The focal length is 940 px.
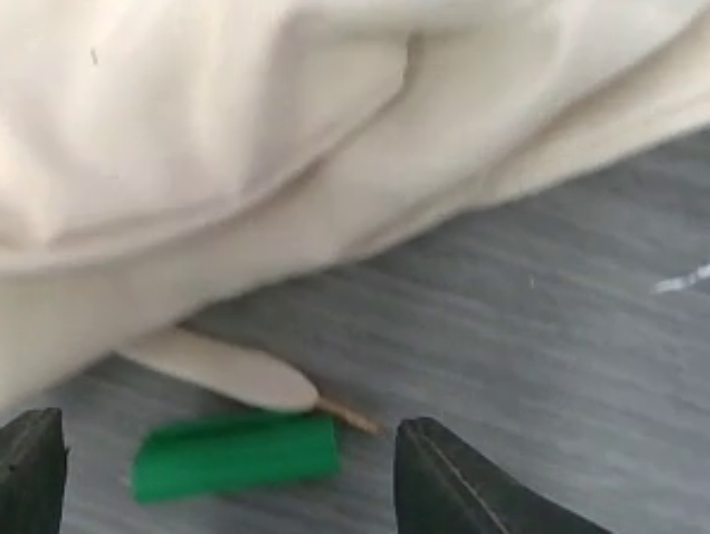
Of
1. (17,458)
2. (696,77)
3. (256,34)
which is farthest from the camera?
(696,77)

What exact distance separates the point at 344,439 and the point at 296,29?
0.277 ft

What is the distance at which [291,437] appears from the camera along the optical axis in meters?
0.185

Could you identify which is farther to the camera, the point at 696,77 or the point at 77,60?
the point at 696,77

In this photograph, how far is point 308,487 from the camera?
19.1 cm

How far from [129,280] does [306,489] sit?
6.1 centimetres

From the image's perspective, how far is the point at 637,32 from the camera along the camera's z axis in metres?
0.164

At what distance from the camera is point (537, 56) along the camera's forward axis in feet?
0.532

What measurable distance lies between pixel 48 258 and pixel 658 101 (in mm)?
111

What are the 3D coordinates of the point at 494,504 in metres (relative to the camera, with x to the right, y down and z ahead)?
(0.015, 0.026, 0.104)

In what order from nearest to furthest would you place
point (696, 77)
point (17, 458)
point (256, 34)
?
point (17, 458) < point (256, 34) < point (696, 77)

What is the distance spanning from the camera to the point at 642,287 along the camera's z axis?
19.7cm

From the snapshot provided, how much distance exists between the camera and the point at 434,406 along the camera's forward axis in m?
0.194

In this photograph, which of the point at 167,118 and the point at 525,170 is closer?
the point at 167,118

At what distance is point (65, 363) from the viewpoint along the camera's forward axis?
16.3 cm

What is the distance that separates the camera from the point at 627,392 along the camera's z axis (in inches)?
7.66

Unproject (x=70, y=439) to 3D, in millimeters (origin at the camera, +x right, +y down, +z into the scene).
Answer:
(-60, 37, 192)

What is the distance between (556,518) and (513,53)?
89 mm

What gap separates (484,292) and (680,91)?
2.05 inches

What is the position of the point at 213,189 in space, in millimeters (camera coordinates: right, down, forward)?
(-23, -13, 154)

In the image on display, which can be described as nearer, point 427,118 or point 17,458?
point 17,458

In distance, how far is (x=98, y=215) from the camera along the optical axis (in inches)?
5.79

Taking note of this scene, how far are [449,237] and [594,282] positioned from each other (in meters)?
0.031
